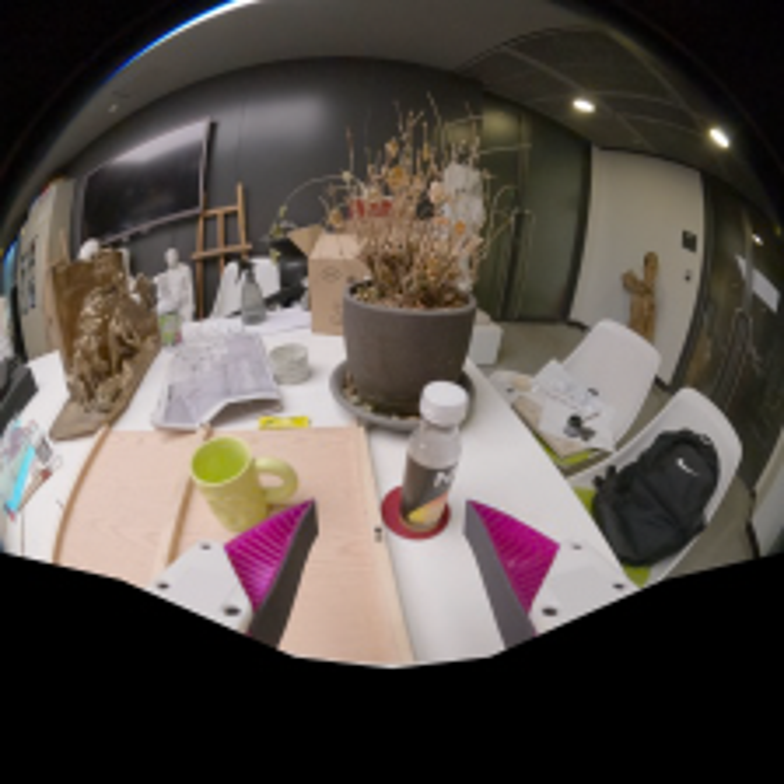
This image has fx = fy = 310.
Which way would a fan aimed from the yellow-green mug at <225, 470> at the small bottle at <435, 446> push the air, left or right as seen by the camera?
right
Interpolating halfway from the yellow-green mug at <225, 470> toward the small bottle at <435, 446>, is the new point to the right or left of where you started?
right
